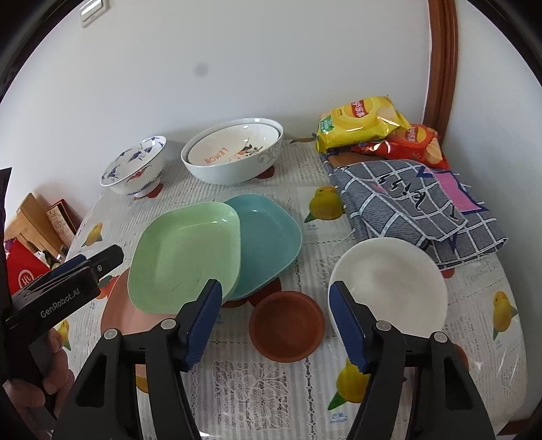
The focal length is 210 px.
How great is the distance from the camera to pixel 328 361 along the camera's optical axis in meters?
0.176

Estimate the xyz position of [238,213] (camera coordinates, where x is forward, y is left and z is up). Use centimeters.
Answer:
(30.4, 5.3, 2.6)

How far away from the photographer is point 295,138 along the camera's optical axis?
47.0cm

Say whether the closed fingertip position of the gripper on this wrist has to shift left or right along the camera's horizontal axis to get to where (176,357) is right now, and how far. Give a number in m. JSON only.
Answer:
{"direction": "left", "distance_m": 0.037}

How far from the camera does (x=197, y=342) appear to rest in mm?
73

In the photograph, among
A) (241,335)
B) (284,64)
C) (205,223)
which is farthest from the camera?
(284,64)

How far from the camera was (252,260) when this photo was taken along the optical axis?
0.846 feet

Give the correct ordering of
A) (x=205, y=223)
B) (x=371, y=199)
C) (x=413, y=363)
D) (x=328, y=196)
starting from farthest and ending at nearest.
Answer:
(x=328, y=196) → (x=205, y=223) → (x=371, y=199) → (x=413, y=363)

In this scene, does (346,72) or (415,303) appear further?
(346,72)

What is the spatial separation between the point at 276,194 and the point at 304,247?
0.352 ft

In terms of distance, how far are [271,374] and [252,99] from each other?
492 mm

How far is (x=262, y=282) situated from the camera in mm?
231

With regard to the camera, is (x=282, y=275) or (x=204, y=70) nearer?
(x=282, y=275)

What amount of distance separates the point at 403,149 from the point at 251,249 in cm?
32.6

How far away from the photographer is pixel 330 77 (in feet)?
1.188

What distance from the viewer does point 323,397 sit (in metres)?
0.152

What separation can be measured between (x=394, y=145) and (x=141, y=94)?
561mm

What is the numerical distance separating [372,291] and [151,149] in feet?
1.747

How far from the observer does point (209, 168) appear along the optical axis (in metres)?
0.297

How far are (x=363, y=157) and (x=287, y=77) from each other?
237 mm

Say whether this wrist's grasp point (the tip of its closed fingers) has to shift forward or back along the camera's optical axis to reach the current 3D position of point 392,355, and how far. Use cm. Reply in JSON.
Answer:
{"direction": "back", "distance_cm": 7.4}

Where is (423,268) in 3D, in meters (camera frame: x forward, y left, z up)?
(0.169, -0.149, -0.037)

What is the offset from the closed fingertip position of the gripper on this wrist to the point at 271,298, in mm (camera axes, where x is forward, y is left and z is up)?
(70, 5, -30)

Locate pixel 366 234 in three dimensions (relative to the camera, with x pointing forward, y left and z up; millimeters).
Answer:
(239, -112, -5)

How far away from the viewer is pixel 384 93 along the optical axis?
381mm

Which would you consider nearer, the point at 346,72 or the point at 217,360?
the point at 217,360

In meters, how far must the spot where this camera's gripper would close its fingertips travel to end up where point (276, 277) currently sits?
0.115
